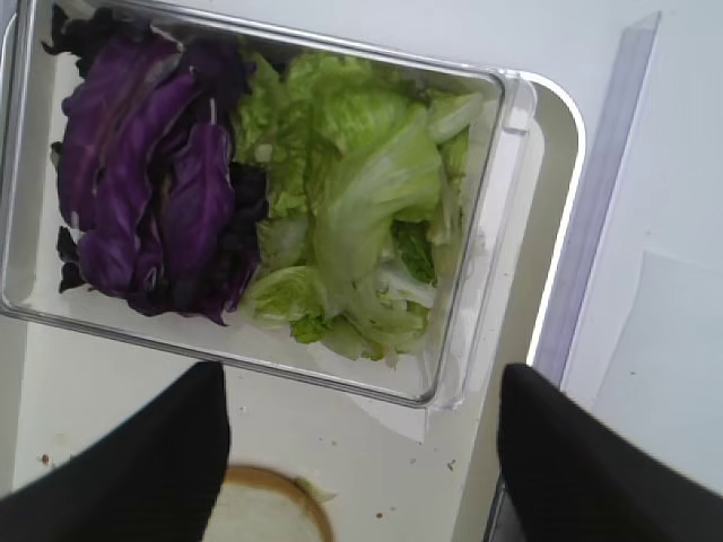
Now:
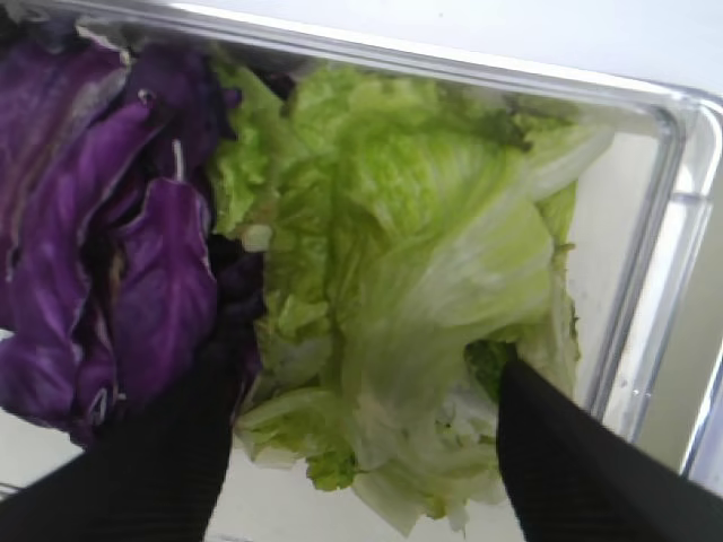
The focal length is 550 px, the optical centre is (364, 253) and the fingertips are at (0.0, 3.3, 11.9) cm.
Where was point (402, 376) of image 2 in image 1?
[350, 237]
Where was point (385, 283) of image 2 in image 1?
[340, 179]
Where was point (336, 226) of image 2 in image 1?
[311, 149]
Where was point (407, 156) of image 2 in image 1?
[356, 108]
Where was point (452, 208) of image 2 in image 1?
[381, 136]
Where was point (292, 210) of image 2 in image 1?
[285, 134]
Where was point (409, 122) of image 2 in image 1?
[356, 83]
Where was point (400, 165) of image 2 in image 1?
[352, 114]
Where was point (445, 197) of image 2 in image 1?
[379, 133]
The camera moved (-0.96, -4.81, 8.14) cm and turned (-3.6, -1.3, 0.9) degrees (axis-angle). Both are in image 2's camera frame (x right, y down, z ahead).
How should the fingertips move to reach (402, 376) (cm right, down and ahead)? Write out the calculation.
Match in image 1: (350, 237)
Lens distortion: small
With the camera's turn undone = (350, 237) rotated by (3.6, 1.3, -0.9) degrees = (362, 202)
Parallax in y = 202 − 376 = -174 px
Pixels from centre = 202 − 253 = -51 px
Depth = (focal length × move down − pixels from centre × move ahead) ÷ parallax = (550 × (-4.81) − (-51) × 8.14) ÷ (-174) = (-2645.5 − (-415.14)) ÷ (-174) = -2230.36 ÷ (-174) = 12.8 cm
Right of the camera = (x − centre x) × depth ÷ focal length = (402 − 364) × 12.8 ÷ 550 = 0.9 cm
Down from the camera = (y − centre y) × depth ÷ focal length = (376 − 253) × 12.8 ÷ 550 = 2.9 cm
From the fingertips = (right, down, depth) − fingertips = (0.9, 2.9, 12.8) − (0.0, 3.3, 11.9) = (0.9, -0.4, 0.9) cm
Would the fingertips close on that exact spot? maybe
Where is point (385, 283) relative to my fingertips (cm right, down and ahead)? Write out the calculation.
Match in image 1: (340, 179)
Lens distortion: small
With the camera's turn undone = (340, 179) rotated by (3.6, 1.3, -0.9) degrees = (351, 144)
Parallax in y = 144 − 283 = -139 px
Pixels from centre = 144 − 253 = -109 px
Depth = (focal length × move down − pixels from centre × move ahead) ÷ parallax = (550 × (-4.81) − (-109) × 8.14) ÷ (-139) = (-2645.5 − (-887.26)) ÷ (-139) = -1758.24 ÷ (-139) = 12.6 cm
Right of the camera = (x − centre x) × depth ÷ focal length = (385 − 364) × 12.6 ÷ 550 = 0.5 cm
Down from the camera = (y − centre y) × depth ÷ focal length = (283 − 253) × 12.6 ÷ 550 = 0.7 cm
From the fingertips = (right, down, depth) − fingertips = (0.5, 0.7, 12.6) − (0.0, 3.3, 11.9) = (0.5, -2.6, 0.7) cm
Would the fingertips close on that exact spot? no
